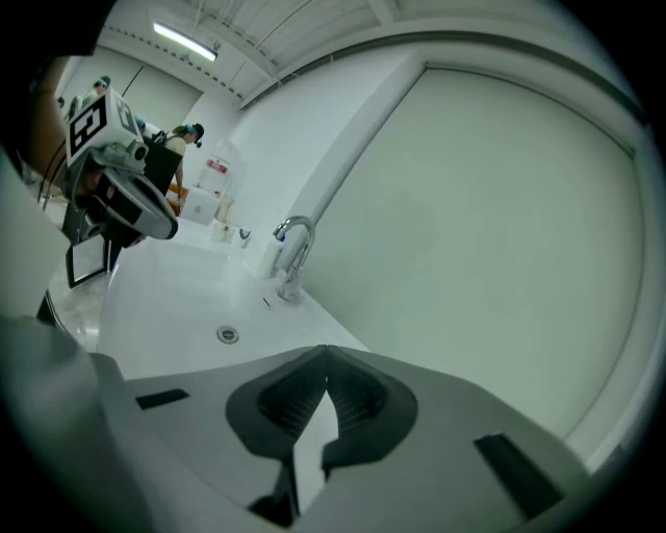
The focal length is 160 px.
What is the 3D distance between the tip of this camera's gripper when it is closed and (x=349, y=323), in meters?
0.521

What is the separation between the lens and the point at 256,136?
1119 millimetres

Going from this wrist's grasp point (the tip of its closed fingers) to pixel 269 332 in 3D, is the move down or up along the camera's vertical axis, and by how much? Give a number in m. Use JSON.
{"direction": "down", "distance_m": 0.144}

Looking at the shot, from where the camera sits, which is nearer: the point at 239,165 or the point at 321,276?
the point at 321,276

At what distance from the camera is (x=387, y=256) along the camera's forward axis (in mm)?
560

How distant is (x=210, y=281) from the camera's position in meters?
0.523

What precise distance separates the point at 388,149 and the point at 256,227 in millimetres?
755

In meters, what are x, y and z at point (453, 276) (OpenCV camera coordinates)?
(0.388, 0.034, 0.435)

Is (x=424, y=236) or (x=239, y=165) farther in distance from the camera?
(x=239, y=165)

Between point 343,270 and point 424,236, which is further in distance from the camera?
point 343,270

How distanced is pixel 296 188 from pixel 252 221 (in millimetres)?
334

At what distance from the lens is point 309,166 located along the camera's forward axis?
624 mm

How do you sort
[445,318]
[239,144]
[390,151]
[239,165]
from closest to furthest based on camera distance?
[445,318] < [390,151] < [239,165] < [239,144]

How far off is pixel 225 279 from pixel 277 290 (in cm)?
24.6

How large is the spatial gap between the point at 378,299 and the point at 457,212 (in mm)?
420

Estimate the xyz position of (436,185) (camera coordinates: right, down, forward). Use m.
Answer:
(0.390, -0.301, 0.492)

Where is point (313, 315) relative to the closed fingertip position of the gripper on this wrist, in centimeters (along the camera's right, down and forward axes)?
(-5.5, 11.0, 38.7)

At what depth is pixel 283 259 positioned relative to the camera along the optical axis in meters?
0.774

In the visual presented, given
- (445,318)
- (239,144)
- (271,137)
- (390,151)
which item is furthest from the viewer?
(239,144)

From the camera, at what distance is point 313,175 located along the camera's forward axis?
0.620 meters

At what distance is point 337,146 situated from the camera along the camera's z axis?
608mm

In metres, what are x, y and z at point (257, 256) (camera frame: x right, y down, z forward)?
(-0.331, -0.040, 0.653)

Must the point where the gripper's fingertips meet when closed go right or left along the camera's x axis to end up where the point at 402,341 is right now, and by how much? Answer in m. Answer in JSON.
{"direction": "right", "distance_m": 0.245}

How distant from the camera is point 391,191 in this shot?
584mm

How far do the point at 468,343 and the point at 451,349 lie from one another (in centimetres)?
6.0

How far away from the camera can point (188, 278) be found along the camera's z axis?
17.79 inches

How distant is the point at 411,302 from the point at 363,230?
0.330 meters
